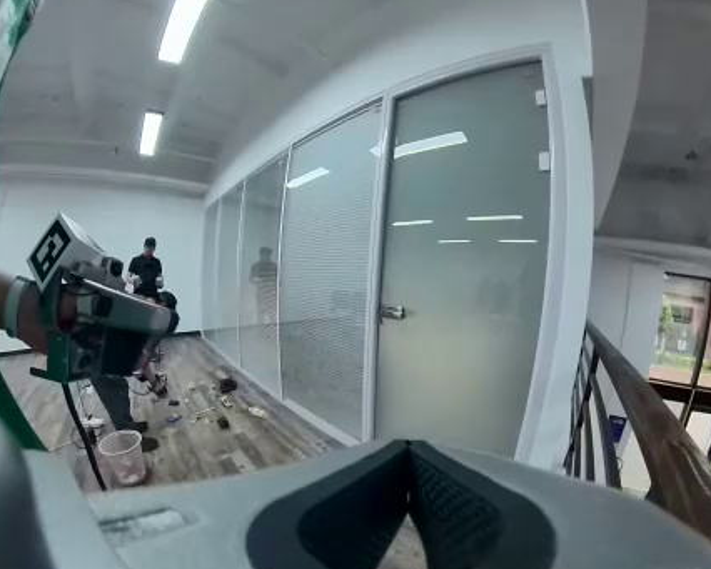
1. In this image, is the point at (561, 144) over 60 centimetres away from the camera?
yes
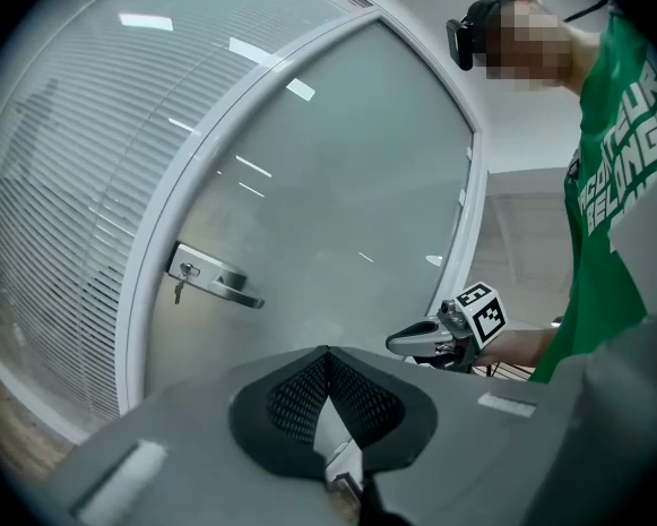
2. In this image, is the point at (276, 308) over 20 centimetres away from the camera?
yes
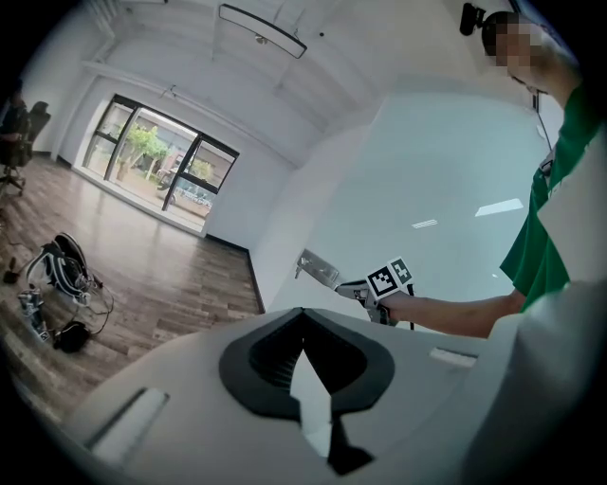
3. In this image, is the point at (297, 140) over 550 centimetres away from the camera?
no
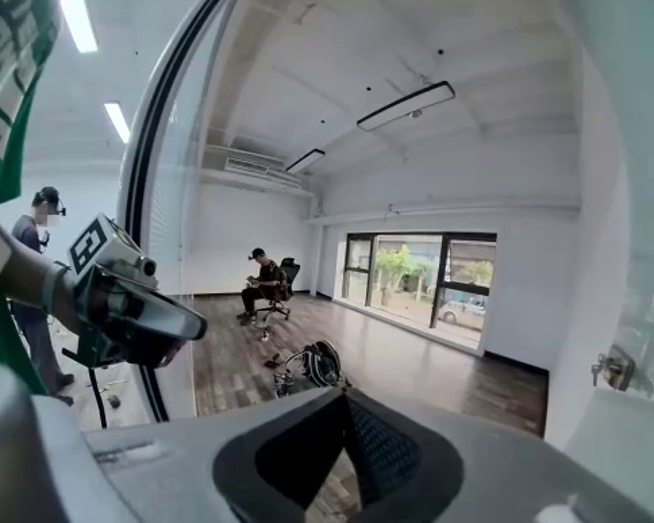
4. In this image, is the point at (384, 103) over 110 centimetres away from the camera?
yes
